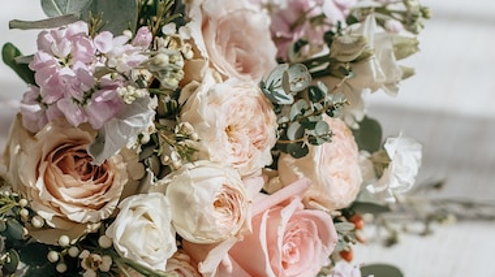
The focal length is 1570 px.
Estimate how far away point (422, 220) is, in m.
1.15
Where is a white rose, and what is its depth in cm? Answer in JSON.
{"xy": [233, 124], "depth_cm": 90.4}
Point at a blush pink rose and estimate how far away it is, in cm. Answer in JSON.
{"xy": [272, 246], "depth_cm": 90.1}
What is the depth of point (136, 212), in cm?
87.9
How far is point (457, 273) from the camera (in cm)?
110.8
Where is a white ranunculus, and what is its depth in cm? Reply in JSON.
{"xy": [207, 202], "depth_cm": 87.8}
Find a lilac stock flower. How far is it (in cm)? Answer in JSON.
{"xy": [81, 76], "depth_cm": 87.7}
